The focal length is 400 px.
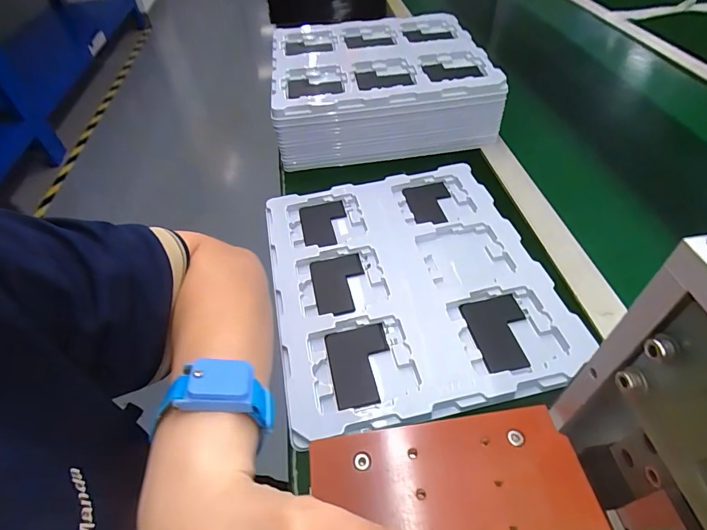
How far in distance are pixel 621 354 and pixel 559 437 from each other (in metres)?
0.078

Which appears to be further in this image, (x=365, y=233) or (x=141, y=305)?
(x=365, y=233)

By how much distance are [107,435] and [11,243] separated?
0.117m

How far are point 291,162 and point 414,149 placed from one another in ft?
0.589

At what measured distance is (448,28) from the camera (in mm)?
670

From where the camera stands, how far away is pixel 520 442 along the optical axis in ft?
0.711

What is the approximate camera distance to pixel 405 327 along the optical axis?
1.264 ft

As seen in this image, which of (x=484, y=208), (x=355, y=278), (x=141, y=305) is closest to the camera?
(x=141, y=305)

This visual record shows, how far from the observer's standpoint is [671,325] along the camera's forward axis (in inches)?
5.55

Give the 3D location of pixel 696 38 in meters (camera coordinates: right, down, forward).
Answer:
(0.875, -0.579, 1.018)

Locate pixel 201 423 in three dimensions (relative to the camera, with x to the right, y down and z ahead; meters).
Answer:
(-0.075, 0.078, 0.196)

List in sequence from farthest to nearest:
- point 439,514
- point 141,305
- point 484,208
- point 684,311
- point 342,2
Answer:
point 342,2 → point 484,208 → point 141,305 → point 439,514 → point 684,311

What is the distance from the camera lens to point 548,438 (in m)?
0.216

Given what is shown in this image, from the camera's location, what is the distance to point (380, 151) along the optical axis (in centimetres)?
58.0

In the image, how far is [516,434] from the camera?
0.219 metres

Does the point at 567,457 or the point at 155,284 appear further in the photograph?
the point at 155,284

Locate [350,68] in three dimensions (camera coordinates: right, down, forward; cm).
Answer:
(-0.3, -28.5, 57.9)

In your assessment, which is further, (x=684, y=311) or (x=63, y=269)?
(x=63, y=269)

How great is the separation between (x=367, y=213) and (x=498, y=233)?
0.519ft

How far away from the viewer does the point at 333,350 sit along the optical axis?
38.6cm

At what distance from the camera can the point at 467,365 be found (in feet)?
1.170

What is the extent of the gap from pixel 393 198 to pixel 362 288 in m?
0.148

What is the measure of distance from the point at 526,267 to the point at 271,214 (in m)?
0.312
